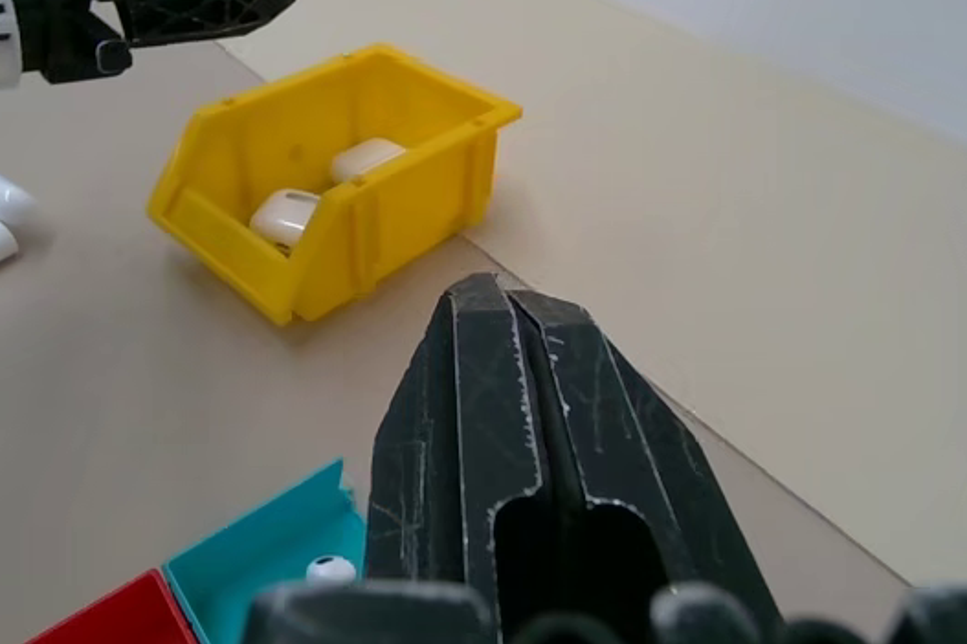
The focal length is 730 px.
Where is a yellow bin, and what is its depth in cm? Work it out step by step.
Position in the image: (270, 138)
Edge pixels: (198, 256), (465, 84)
Apparent span = √((465 - 198)² + (256 - 84)²) = 318 px
Physical span ≈ 17.7 cm
Depth = focal length × physical span / apparent span = 730 × 17.7 / 318 = 40.6 cm
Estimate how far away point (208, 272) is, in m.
0.398
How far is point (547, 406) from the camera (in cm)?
6.7
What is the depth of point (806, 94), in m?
0.632
